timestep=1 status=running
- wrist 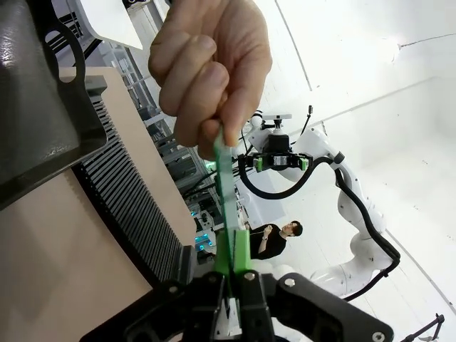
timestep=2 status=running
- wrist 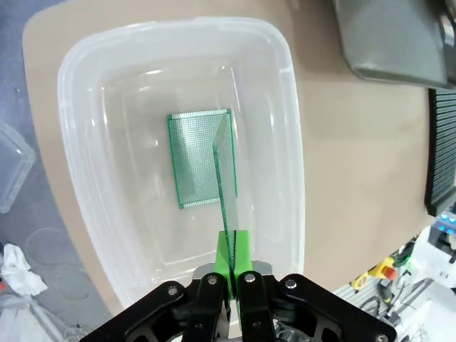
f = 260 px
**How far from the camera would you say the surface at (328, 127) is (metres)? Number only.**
0.38

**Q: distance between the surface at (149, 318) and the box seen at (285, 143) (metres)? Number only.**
0.22

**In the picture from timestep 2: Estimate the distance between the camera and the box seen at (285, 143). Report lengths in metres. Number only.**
0.26

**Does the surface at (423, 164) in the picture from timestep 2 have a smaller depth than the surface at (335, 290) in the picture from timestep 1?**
yep

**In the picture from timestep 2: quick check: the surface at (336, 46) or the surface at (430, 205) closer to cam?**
surface at (336, 46)

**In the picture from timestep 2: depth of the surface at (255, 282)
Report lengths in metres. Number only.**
0.10

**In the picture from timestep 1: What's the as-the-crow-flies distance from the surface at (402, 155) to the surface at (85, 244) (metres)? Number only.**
5.39

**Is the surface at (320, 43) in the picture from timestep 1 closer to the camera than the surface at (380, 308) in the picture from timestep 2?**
nope

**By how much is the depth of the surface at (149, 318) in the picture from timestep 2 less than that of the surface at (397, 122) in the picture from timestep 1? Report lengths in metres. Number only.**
4.07

